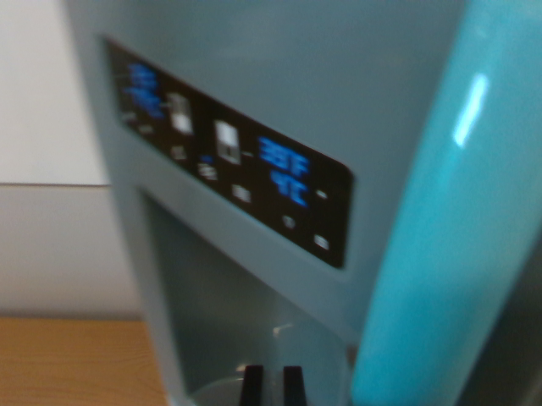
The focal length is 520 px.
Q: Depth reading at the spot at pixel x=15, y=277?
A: 55.7 centimeters, roughly.
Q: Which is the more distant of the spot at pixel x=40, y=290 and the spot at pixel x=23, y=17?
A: Looks like the spot at pixel x=40, y=290.
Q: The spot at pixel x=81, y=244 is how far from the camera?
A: The spot at pixel x=81, y=244 sits about 52.8 centimeters away.
